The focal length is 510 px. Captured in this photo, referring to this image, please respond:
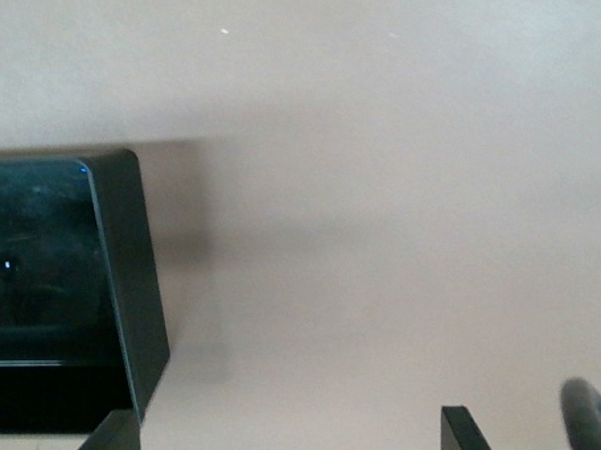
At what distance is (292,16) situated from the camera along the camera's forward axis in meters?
0.425

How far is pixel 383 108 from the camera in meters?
0.438

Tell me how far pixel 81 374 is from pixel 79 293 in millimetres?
80

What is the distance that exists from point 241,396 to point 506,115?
0.383 meters

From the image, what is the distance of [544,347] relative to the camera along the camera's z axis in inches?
19.12

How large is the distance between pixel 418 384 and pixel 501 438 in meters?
0.109

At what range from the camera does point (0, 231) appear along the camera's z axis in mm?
496

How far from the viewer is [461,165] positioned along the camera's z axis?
444mm

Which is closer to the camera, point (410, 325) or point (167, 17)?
point (167, 17)

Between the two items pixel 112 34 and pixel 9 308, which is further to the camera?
pixel 9 308

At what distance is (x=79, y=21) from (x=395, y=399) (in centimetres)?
46.4

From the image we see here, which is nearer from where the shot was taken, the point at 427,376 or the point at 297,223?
the point at 297,223

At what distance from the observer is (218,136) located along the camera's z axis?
1.519 feet

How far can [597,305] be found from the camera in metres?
0.467

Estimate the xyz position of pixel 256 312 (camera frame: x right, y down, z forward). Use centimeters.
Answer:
(-4.3, 8.7, 51.2)

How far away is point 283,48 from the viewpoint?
433 mm

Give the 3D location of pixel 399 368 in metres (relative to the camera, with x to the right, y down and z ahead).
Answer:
(0.101, 0.146, 0.512)

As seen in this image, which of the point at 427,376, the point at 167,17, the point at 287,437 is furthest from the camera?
the point at 287,437

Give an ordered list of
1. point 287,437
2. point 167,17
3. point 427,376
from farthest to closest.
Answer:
point 287,437
point 427,376
point 167,17

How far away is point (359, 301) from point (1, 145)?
0.366m

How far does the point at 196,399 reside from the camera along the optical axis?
1.810 ft

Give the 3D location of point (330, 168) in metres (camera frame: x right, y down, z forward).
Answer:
(0.028, -0.051, 0.459)

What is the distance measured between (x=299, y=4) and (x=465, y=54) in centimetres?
14.3
